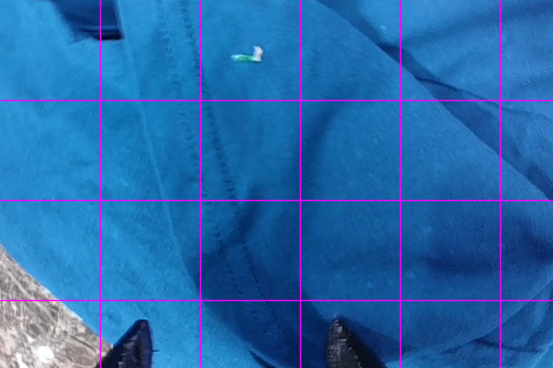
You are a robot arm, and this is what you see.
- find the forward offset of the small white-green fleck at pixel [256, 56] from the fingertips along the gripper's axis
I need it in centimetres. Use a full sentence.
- Along the gripper's pointing direction, the small white-green fleck at pixel [256, 56] lies ahead of the fingertips by 4.2 cm.
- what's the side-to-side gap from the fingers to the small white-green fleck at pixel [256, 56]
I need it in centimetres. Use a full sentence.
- For the fingers to line up with the small white-green fleck at pixel [256, 56], the hand should shift 0.5 cm right.
